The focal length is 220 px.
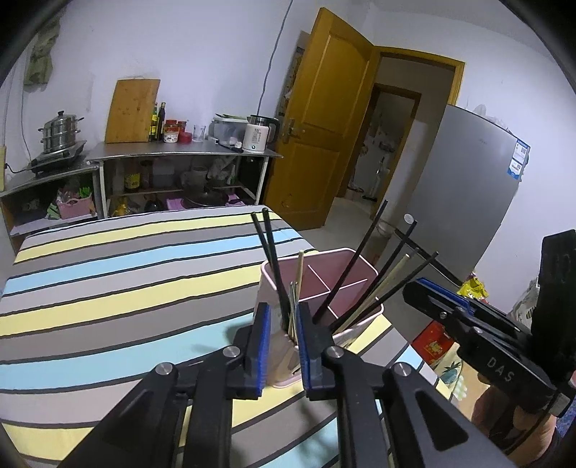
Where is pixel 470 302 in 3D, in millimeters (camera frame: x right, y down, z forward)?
(167, 46, 143)

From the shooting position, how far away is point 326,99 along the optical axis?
1.357 m

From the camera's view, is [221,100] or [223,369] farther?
[221,100]

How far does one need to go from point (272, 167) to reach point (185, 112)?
30.05 inches

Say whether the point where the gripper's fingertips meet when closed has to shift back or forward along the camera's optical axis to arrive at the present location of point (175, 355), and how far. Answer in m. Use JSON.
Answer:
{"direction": "forward", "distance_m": 0.114}

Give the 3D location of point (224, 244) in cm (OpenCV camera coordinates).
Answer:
(-13.3, -1.3, 47.5)

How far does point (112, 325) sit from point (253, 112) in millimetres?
1738

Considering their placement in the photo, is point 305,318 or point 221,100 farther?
point 221,100

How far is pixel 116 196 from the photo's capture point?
3.564 ft

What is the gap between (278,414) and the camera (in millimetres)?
217

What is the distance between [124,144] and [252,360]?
4.927ft

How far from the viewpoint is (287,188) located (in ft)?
5.604

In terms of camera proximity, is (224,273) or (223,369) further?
(224,273)

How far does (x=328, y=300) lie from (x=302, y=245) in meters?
0.311

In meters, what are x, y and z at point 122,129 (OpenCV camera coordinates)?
(-1.033, -0.771, 0.954)

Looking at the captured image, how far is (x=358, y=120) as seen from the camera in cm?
167.2

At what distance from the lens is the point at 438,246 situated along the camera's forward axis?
0.909m

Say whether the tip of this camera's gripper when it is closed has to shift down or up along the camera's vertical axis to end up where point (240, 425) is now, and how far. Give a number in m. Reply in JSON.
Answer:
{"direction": "down", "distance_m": 0.168}

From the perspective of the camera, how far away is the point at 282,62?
50.94 inches

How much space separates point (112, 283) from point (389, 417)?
413mm

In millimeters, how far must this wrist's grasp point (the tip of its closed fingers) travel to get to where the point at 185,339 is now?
216

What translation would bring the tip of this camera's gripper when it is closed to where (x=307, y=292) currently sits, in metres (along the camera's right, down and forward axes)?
(0.029, 0.019, 0.149)

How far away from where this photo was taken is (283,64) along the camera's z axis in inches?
51.84

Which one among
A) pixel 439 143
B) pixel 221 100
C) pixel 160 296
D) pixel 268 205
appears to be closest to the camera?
pixel 160 296

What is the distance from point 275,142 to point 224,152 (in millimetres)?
334

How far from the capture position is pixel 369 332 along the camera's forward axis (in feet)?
1.203

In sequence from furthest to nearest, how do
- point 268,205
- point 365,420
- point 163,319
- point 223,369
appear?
point 268,205 → point 163,319 → point 223,369 → point 365,420
